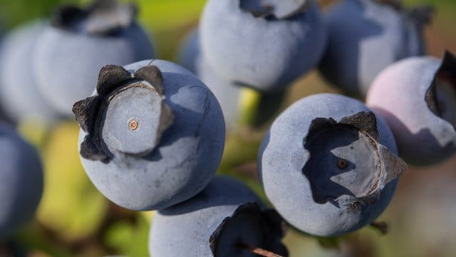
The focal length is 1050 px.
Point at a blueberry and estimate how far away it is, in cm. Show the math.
Pixel: (150, 134)
Edges: (130, 64), (169, 205)
Span in the image = √((169 - 130)² + (205 - 64)²) = 146 px
Real span ≈ 1.5 cm
Distance = focal length · real span / span in the image = 1050 · 1.5 / 146 = 10.8 cm
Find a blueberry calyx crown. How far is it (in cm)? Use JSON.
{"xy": [344, 157], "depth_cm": 10.9}
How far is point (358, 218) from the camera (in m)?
0.110
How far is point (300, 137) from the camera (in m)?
0.108
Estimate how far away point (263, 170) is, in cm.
11.1
